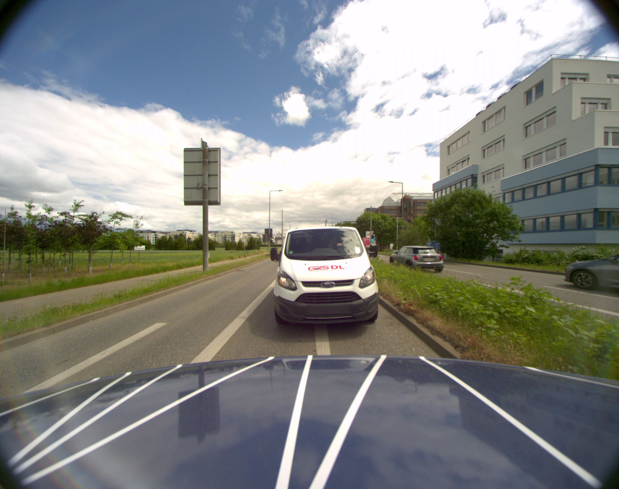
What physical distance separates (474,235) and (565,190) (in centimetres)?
1896

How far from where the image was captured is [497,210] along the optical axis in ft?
49.4

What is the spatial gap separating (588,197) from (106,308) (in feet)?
107

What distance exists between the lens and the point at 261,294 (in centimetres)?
753

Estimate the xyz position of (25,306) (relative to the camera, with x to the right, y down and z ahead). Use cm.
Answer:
(-1086, 226, 827)

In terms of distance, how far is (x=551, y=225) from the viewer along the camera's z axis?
22.0 m

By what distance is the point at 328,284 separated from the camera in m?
3.48

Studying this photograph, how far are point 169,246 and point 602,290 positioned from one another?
277ft

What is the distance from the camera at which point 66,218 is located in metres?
16.8

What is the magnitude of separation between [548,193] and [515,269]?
56.1ft

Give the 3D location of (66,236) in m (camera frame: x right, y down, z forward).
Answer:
(-19.00, -0.81, 16.93)

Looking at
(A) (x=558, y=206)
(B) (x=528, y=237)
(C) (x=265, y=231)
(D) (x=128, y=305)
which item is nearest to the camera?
(D) (x=128, y=305)

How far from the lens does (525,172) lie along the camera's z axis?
24.2 metres

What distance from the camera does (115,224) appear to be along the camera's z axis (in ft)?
62.8

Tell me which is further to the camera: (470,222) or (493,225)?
(493,225)

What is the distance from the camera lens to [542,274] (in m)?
10.7

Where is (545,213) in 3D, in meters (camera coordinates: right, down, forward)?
(23.84, -3.40, 22.07)

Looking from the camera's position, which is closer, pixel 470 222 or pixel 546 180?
pixel 470 222

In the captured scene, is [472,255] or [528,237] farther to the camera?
[528,237]

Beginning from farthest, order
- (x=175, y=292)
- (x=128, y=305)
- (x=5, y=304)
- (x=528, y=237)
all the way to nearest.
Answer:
(x=528, y=237)
(x=5, y=304)
(x=175, y=292)
(x=128, y=305)

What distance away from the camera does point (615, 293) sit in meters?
6.16

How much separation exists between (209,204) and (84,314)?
29.7ft

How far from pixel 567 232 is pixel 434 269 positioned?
70.0 ft
